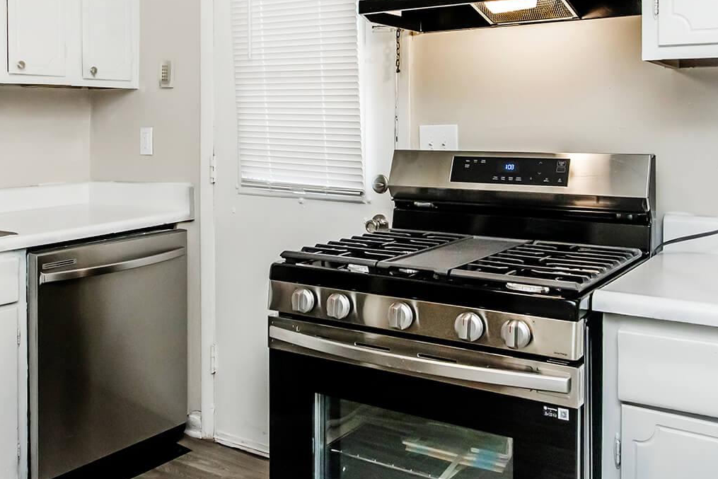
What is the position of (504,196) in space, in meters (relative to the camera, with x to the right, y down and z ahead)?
(0.44, -0.14, 2.41)

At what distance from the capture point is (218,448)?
3376mm

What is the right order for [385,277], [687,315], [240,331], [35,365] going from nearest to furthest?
[687,315], [385,277], [35,365], [240,331]

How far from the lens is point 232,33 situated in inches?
124

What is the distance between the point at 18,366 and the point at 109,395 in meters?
0.36

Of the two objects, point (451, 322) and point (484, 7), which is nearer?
point (451, 322)

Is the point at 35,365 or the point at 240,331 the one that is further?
the point at 240,331

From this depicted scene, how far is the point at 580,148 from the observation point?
238 cm

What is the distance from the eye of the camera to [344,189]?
9.52 ft

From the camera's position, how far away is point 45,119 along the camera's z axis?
3492 mm

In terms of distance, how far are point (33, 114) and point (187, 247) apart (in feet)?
3.02

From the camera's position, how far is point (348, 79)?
9.32ft

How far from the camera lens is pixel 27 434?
9.25 ft

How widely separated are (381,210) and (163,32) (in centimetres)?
135

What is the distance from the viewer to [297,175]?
303cm

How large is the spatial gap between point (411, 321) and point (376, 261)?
209 millimetres

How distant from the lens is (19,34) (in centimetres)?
300

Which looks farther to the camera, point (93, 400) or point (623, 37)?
point (93, 400)

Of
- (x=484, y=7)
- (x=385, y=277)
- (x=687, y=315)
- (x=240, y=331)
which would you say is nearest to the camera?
(x=687, y=315)

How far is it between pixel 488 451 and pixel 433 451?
0.50 ft

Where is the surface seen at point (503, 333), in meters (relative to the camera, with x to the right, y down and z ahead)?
(0.31, 0.19, 1.75)

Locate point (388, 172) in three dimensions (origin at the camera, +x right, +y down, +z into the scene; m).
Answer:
(0.10, -0.25, 2.78)

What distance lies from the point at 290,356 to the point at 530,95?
1102 millimetres
